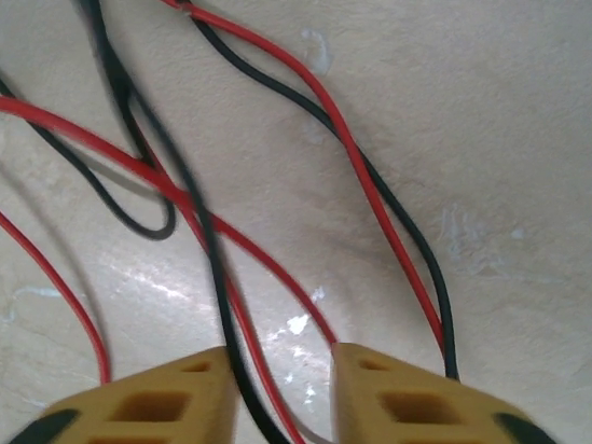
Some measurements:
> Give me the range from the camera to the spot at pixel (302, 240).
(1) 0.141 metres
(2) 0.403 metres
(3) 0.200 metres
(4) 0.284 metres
1
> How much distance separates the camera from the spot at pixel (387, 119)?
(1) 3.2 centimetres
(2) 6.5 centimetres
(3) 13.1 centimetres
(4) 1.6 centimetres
3
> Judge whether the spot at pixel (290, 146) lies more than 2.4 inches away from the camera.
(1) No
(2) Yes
2
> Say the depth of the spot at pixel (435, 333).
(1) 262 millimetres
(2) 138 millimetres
2
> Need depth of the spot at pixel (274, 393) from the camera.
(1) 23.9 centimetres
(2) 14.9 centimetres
2
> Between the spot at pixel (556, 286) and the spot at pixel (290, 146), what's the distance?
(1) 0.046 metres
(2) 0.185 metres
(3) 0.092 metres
3
